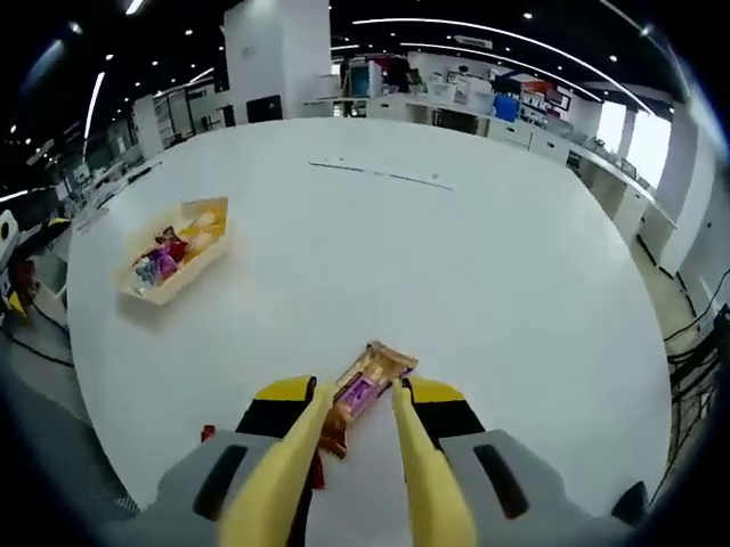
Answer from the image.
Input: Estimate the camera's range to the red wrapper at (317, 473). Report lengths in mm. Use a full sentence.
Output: The depth of the red wrapper at (317, 473) is 108 millimeters.
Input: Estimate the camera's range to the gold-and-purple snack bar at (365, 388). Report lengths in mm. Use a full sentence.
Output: The depth of the gold-and-purple snack bar at (365, 388) is 143 millimeters.
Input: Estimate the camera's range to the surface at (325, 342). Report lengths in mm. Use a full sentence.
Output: The depth of the surface at (325, 342) is 184 millimeters.
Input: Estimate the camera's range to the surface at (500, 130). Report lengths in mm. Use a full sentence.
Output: The depth of the surface at (500, 130) is 1558 millimeters.
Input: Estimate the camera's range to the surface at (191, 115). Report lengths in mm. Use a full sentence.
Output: The depth of the surface at (191, 115) is 4067 millimeters.
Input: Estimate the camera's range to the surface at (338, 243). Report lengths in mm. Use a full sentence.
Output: The depth of the surface at (338, 243) is 270 millimeters.
